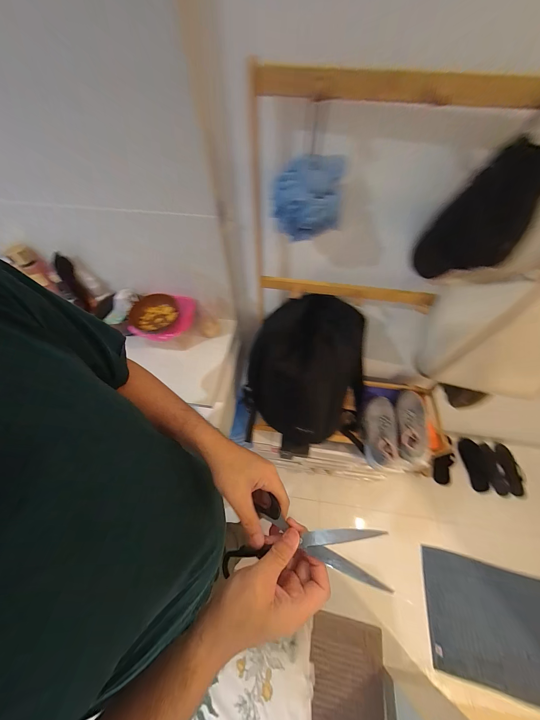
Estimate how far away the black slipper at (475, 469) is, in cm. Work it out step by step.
Edge pixels: (464, 437), (485, 493)
Real size across the view: about 32.0 cm
Size in pixels = sqrt((485 - 464)^2 + (493 - 437)^2) = 60 px
Focal length: about 240 px
Depth = focal length * real size / size in pixels = 240 * 32.0 / 60 = 128.0 cm
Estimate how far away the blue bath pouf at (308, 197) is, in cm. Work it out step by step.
Edge pixels: (308, 154), (308, 239)
Real size across the view: about 15.1 cm
Size in pixels = 239 - 154 = 85 px
Depth = focal length * real size / size in pixels = 240 * 15.1 / 85 = 42.6 cm
